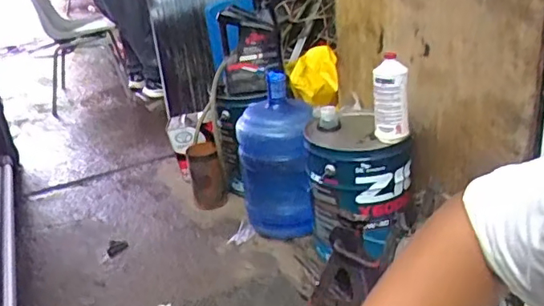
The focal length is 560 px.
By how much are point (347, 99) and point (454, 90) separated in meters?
0.381

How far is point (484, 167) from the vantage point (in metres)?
1.412

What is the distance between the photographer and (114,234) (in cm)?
188.1

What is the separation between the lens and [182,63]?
2238mm

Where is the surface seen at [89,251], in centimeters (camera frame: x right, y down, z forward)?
(-59.1, 31.8, 180.6)

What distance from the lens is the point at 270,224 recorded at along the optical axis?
167.6 centimetres

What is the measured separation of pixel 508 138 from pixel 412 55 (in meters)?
0.304

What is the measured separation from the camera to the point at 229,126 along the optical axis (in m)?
1.912

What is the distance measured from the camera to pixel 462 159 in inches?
54.89

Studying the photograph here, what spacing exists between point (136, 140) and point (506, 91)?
1.709 m

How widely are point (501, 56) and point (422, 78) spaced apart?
0.806 feet

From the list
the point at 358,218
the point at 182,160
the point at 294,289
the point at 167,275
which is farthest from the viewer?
the point at 182,160

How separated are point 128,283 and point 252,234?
1.281 feet

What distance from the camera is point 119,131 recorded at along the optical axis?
2.583m

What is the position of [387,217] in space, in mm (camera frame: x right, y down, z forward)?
(297, 165, 1428)

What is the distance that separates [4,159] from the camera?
77.09 inches

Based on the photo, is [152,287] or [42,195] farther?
[42,195]

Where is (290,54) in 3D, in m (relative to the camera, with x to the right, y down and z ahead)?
(0.075, -0.392, 2.225)

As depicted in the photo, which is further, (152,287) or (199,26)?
(199,26)

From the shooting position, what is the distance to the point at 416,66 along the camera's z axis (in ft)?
4.607

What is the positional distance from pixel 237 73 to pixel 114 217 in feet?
2.240

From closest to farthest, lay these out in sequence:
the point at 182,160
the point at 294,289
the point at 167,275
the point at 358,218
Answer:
the point at 358,218, the point at 294,289, the point at 167,275, the point at 182,160

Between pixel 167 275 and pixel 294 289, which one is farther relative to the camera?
pixel 167 275
